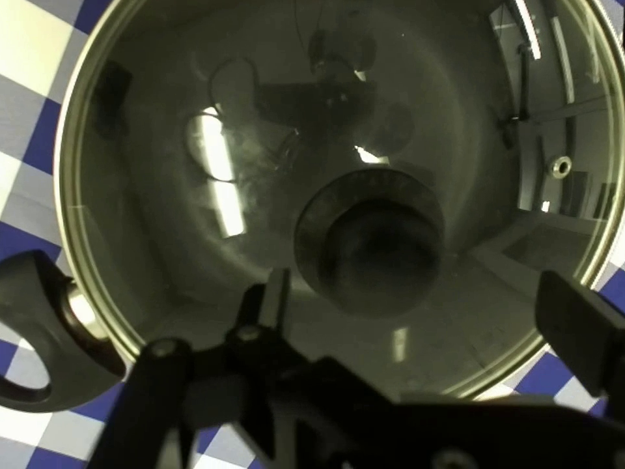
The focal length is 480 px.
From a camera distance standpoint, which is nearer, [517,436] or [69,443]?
[517,436]

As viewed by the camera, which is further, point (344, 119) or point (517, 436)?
point (344, 119)

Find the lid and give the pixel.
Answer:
[427,97]

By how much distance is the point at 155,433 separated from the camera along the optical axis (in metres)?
0.086

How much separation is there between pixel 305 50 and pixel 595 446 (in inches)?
10.47

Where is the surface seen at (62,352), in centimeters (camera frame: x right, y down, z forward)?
(-12.1, 5.7, 23.5)

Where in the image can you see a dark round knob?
(385, 254)

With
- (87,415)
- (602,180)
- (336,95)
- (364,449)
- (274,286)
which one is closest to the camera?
(364,449)

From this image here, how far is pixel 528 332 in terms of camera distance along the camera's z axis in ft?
0.745

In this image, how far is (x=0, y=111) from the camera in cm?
30.3

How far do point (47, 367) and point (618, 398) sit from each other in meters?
0.239

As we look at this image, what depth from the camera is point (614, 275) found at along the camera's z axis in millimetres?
370

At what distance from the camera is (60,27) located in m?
0.290

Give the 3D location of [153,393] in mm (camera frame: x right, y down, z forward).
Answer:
(-31, 32, 95)

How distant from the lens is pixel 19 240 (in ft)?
1.091

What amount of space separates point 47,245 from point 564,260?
1.063 ft

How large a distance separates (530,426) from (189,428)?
2.85 inches

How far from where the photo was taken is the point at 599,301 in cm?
13.5

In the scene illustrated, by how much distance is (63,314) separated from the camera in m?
0.234
